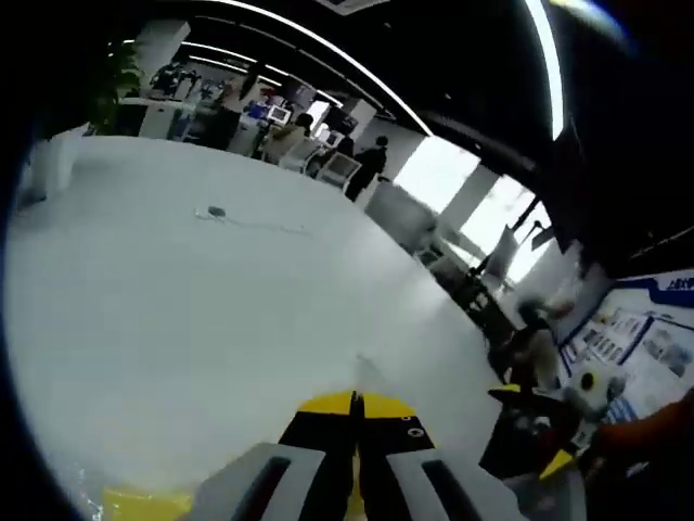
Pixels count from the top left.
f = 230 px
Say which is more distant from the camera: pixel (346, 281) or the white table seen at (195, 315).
Pixel (346, 281)
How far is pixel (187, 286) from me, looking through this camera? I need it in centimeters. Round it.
~22cm
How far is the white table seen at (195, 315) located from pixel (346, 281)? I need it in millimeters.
~290mm
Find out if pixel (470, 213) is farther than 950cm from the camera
No
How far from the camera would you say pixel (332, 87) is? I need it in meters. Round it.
~4.51m
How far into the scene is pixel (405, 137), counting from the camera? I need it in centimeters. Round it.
~480cm
